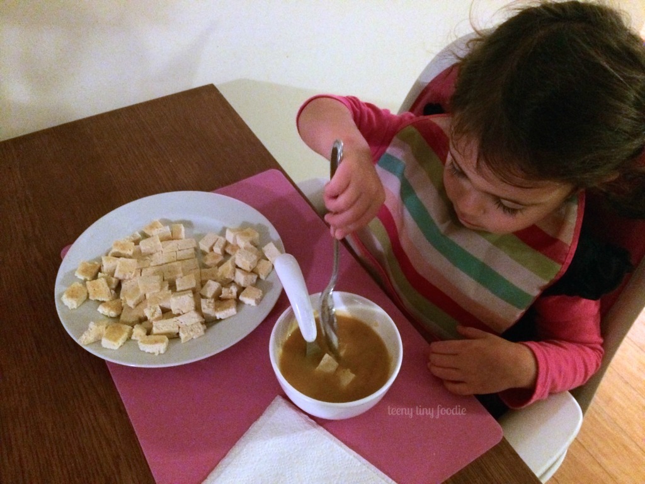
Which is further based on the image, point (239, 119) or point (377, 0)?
point (377, 0)

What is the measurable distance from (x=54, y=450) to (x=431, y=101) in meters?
0.81

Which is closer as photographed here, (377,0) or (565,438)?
(565,438)

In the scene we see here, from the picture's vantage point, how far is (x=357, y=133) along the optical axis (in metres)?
0.82

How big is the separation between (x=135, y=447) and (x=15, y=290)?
32 cm

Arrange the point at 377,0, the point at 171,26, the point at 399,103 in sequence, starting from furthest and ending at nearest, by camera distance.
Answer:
1. the point at 399,103
2. the point at 377,0
3. the point at 171,26

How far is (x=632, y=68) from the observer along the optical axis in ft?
1.69

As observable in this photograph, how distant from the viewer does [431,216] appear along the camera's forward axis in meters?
0.85

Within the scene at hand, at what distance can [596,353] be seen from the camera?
678 millimetres

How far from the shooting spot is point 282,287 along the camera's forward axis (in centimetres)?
66

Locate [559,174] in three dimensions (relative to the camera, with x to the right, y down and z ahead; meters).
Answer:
(0.27, -0.08, 0.55)

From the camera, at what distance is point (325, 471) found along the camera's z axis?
0.52m

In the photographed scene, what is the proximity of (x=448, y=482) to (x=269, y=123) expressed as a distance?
1087mm

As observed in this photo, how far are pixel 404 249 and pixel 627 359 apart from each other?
107 cm

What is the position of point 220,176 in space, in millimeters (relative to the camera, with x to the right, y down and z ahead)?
(-182, -117, 860)

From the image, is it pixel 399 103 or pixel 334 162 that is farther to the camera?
pixel 399 103

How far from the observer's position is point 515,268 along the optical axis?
75cm

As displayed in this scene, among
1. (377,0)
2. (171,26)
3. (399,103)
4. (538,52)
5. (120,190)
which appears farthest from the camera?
(399,103)

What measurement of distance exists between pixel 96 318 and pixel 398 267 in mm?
511

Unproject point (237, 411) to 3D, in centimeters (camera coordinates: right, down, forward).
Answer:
(-10, 20, 56)

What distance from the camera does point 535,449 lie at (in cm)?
59

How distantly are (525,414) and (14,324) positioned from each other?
27.6 inches

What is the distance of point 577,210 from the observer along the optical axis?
682 mm
